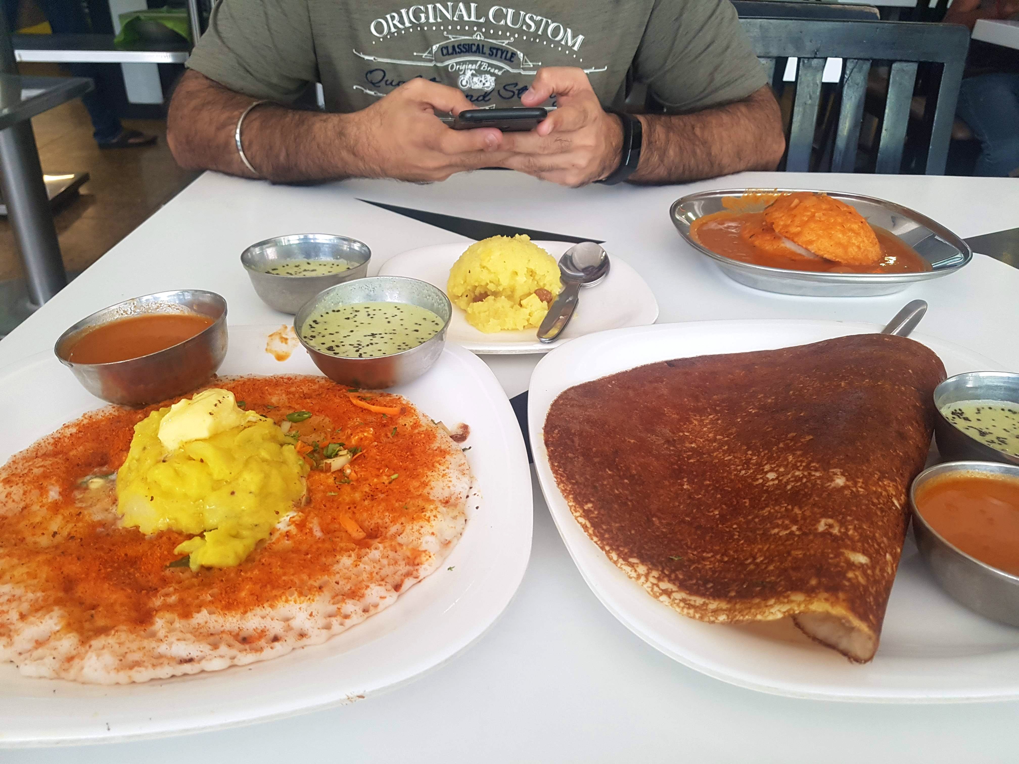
pixel x=1004, y=546 depth (meters): 0.34
depth to the round white plate at x=587, y=319 (meters): 0.53
the steel spoon at x=573, y=279 distance to camera (meters): 0.56
farther from viewpoint pixel x=206, y=148 vs the steel bowl of green chutney at x=375, y=329: pixel x=206, y=148
Distance (the steel bowl of sambar at x=147, y=346, the round white plate at x=587, y=319) (meters): 0.26
the steel bowl of sambar at x=147, y=346 depth from viewpoint (meters): 0.45
pixel x=273, y=577 or pixel x=329, y=469 farther away: pixel x=329, y=469
